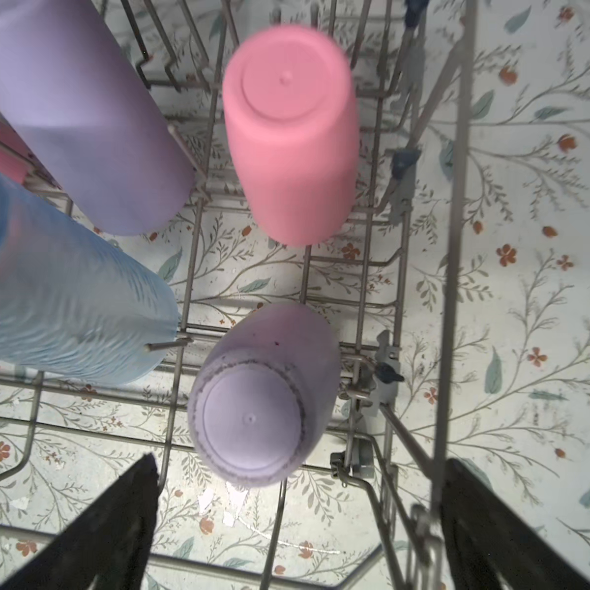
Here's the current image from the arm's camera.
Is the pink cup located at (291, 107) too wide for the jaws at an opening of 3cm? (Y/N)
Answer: Y
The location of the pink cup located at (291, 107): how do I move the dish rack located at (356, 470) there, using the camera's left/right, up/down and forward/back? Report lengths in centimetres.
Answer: left by 4.4cm, up by 19.2cm, back by 8.5cm
